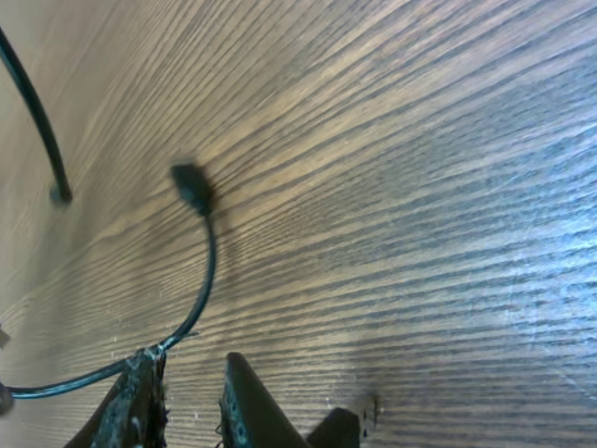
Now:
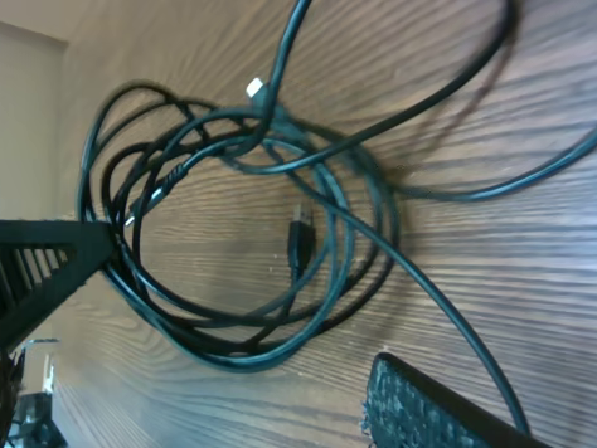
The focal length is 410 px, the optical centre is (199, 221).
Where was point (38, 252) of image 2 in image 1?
out of view
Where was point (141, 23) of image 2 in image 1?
[27, 145]
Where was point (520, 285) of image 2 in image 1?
[274, 319]
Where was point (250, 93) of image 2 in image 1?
hidden
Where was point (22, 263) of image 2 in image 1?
out of view
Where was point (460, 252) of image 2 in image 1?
[233, 299]
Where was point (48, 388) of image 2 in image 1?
out of view
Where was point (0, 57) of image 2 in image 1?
out of view
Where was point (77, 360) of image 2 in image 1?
out of view
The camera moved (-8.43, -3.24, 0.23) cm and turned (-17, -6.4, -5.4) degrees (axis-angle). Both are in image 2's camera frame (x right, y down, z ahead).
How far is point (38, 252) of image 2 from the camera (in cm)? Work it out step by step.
In image 1: out of view, so can't triangulate
Depth by eye ≈ 17.3 cm
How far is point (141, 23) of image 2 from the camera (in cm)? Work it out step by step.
In image 1: (27, 145)
Lens distortion: small
Without the rotation = (27, 145) rotated by (17, 6.4, 5.4) degrees = (77, -2)
Parallax in x = 77 − 141 = -64 px
Pixels from centre = 77 − 199 = -122 px
Depth = (focal length × move right − pixels from centre × move ahead) ÷ parallax = (410 × (-8.43) − (-122) × 0.23) ÷ (-64) = (-3456.3 − (-28.06)) ÷ (-64) = -3428.24 ÷ (-64) = 53.6 cm
